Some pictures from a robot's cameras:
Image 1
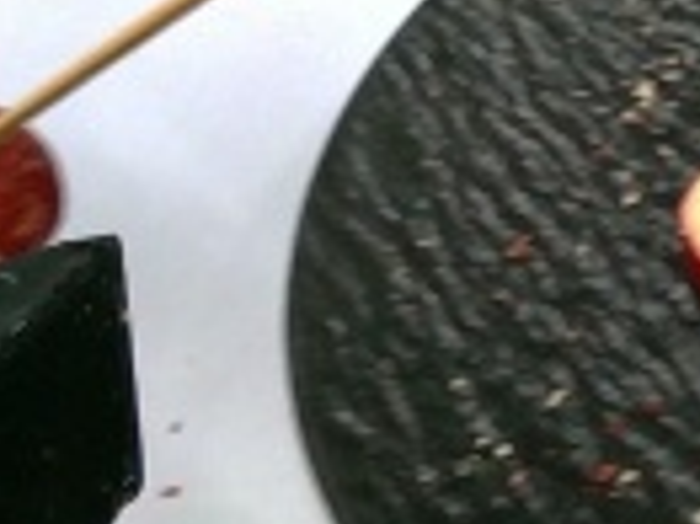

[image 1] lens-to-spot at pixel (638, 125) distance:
8.8 inches
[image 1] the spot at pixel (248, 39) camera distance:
12.5 inches
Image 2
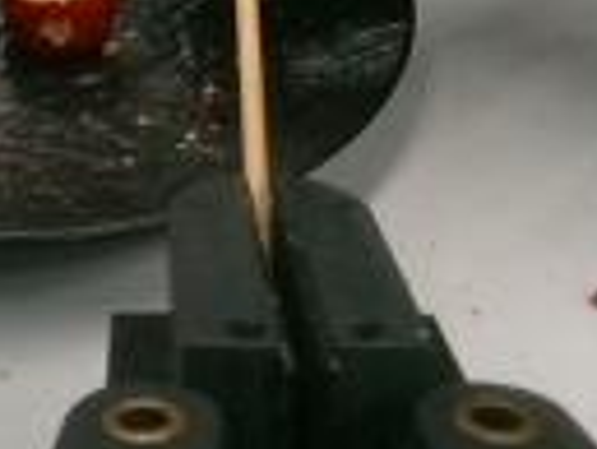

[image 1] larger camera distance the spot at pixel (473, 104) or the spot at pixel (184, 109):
the spot at pixel (184, 109)
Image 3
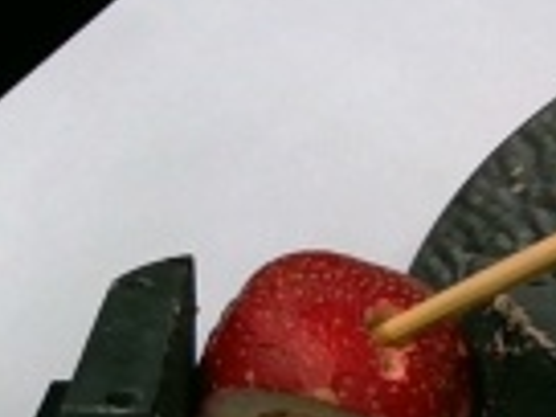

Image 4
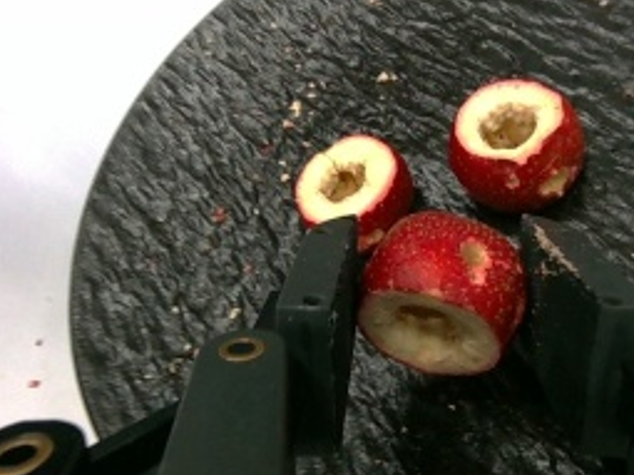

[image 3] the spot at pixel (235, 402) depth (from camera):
3.3 inches
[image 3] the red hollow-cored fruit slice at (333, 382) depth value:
3.2 inches
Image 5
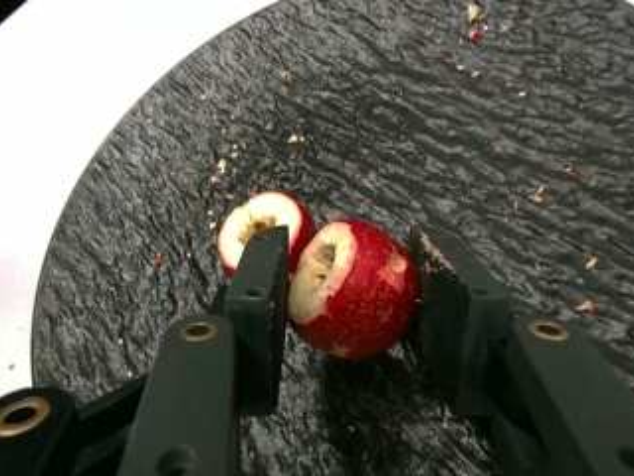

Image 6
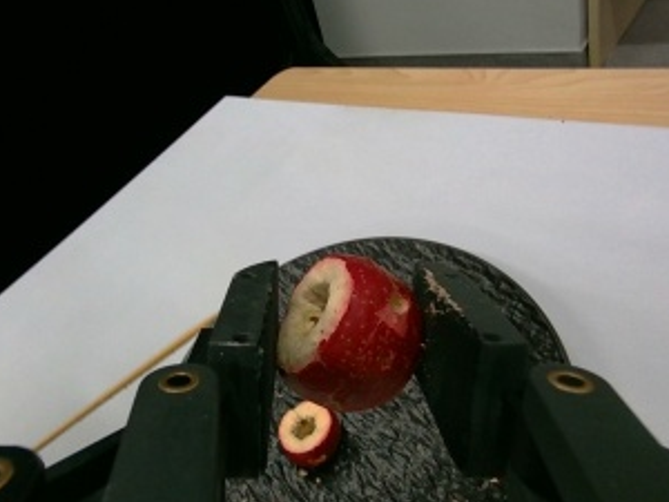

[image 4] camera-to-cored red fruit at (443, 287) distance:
3.1 inches
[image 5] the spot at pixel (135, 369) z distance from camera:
5.1 inches
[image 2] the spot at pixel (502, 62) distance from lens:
11.4 inches
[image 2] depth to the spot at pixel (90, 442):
2.7 inches
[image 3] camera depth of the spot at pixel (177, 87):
15.7 inches
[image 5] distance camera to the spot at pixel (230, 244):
5.0 inches
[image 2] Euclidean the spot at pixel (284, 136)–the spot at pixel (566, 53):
4.5 inches
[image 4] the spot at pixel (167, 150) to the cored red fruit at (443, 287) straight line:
5.2 inches
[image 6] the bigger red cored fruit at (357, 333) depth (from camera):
3.4 inches
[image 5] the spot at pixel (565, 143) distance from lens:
4.5 inches
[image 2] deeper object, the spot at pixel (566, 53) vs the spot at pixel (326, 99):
the spot at pixel (566, 53)
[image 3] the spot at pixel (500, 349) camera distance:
3.3 inches
